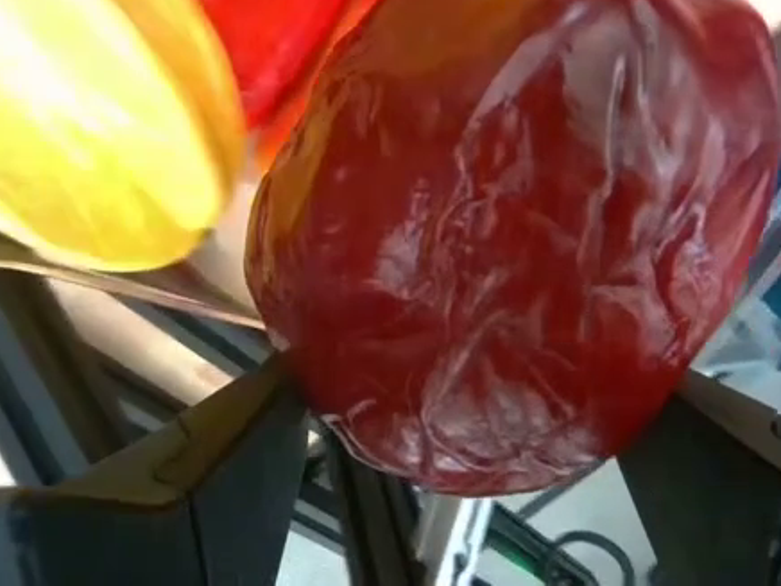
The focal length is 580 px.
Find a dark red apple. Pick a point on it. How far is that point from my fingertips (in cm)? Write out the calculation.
Where the fingertips would meet: at (462, 370), depth ≈ 11.0 cm
Dark red apple: at (514, 226), depth ≈ 7.3 cm
Ahead = object depth − fingertip depth = 7.3 − 11.0 = -3.7 cm
Right of the fingertips ≈ 0.3 cm
Down from the fingertips ≈ -2.4 cm
Distance = √(ahead² + right² + down²) = √((-3.7)² + 0.3² + (-2.4)²) = 4.4 cm
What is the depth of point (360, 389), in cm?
8.4
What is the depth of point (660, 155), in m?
0.070
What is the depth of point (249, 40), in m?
0.146
